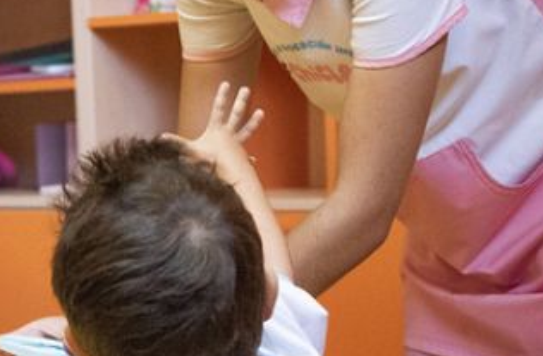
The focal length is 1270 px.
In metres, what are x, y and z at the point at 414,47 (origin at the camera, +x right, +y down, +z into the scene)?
(0.13, -0.12, 1.18)

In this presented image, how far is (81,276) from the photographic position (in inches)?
34.7

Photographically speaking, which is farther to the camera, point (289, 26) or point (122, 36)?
point (122, 36)

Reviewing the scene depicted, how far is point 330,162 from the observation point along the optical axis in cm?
256

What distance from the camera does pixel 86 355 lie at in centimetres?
93

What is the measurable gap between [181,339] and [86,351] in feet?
0.28

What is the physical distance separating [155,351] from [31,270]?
84.6 inches

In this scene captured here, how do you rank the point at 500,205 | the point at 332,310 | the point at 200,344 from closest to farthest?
the point at 200,344
the point at 500,205
the point at 332,310

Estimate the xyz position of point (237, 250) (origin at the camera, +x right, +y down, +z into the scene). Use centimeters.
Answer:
(-2, 5, 89)

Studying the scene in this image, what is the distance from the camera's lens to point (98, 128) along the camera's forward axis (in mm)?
2855

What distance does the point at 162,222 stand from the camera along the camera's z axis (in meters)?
0.87

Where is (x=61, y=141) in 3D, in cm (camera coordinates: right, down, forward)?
(-52, -9, 313)

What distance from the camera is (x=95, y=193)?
2.95 feet

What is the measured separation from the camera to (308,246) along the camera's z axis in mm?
1208

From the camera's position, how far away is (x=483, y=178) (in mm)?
1333

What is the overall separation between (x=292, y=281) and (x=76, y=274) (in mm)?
303

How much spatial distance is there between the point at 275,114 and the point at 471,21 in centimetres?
167

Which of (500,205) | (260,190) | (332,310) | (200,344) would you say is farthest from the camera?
(332,310)

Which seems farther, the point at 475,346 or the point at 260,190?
the point at 475,346

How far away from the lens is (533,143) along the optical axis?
133 centimetres

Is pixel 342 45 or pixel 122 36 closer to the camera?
pixel 342 45

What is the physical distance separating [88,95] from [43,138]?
1.00ft

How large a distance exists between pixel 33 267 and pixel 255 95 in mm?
677
